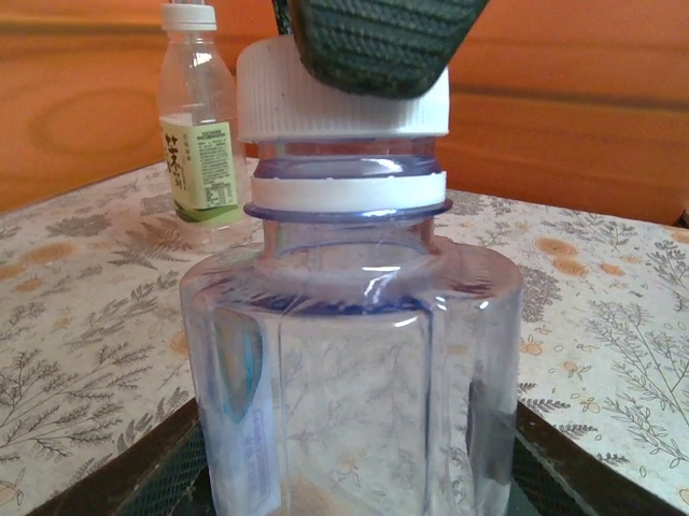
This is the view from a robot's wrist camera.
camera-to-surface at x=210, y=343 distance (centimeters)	7
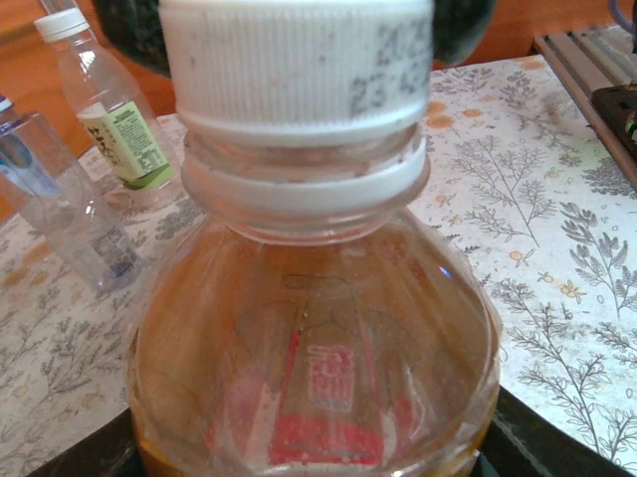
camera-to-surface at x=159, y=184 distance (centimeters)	43
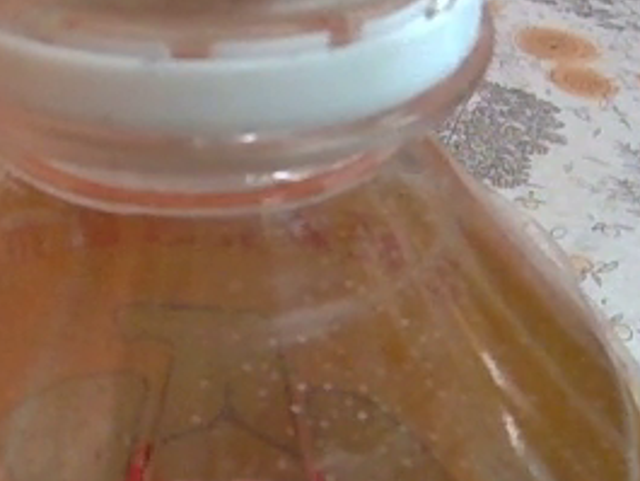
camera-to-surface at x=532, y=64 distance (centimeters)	46
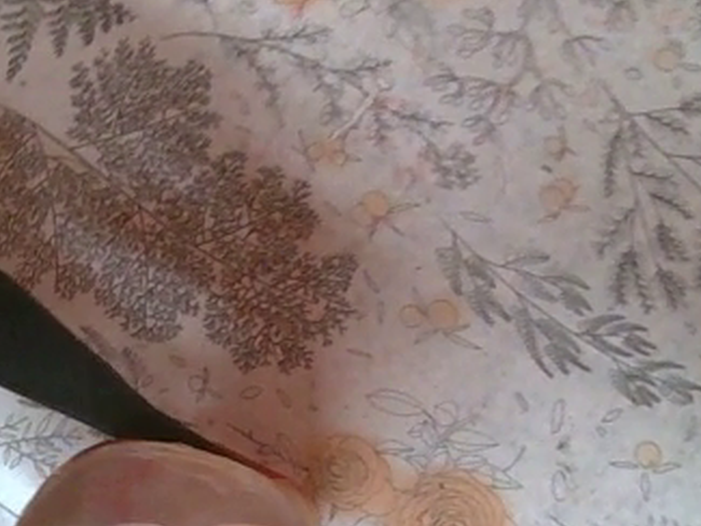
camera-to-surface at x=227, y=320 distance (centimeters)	31
